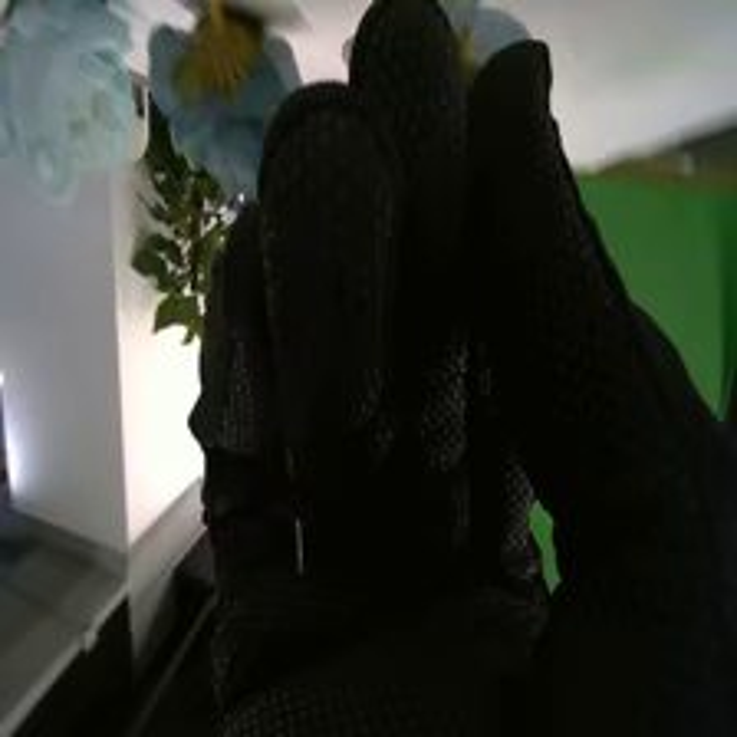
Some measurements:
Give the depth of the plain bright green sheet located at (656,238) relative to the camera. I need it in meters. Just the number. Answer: 1.080
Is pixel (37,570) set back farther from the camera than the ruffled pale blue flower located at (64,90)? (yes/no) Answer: Yes
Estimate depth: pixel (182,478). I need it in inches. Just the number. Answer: 121.5
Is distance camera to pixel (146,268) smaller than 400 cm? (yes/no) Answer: Yes
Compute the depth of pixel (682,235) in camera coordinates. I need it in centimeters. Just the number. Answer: 106.4
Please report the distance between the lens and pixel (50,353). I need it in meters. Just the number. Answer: 2.506
